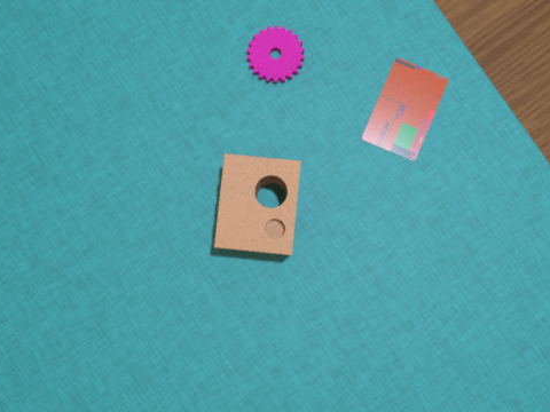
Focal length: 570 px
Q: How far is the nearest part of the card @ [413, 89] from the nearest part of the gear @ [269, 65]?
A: Approx. 3.1 in
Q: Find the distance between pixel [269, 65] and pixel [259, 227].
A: Approx. 6.3 in
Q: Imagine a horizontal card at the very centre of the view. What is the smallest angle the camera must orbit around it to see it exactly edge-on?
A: Approx. 85°
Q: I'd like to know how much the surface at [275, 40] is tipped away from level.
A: Approx. 0°
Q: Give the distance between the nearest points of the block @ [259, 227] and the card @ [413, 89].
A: Approx. 2.6 in
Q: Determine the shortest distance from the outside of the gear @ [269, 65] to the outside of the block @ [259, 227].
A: Approx. 3.1 in
